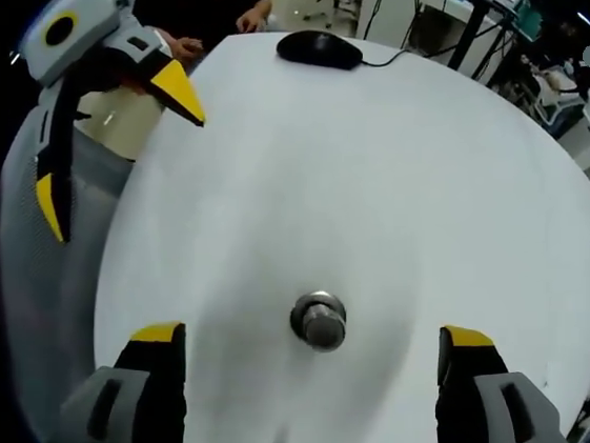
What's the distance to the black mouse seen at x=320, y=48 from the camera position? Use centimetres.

approximately 21.3 cm

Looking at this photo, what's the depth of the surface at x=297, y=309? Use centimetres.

approximately 13.5 cm

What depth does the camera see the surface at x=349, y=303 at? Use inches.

approximately 5.8 in

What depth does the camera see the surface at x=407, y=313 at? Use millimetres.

approximately 141 mm

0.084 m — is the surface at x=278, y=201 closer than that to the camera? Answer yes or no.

no

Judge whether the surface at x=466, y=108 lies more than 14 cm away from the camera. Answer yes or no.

yes

